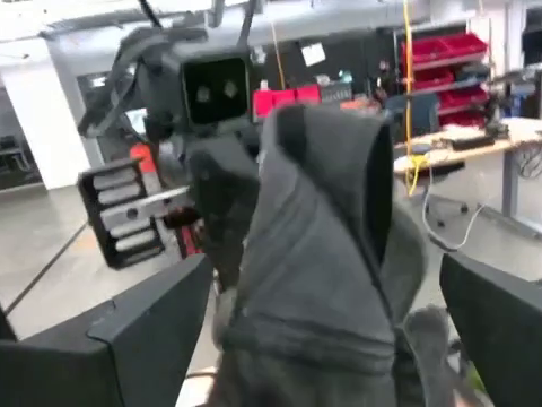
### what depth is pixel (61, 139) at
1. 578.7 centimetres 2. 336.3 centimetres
1

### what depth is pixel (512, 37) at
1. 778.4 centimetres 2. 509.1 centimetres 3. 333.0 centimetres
2

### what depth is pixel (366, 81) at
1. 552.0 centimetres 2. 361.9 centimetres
1

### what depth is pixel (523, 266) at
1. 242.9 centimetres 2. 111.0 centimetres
1

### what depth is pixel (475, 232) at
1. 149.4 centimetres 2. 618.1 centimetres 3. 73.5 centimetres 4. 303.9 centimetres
4

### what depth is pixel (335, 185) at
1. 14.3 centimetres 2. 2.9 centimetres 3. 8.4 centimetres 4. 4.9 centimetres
1

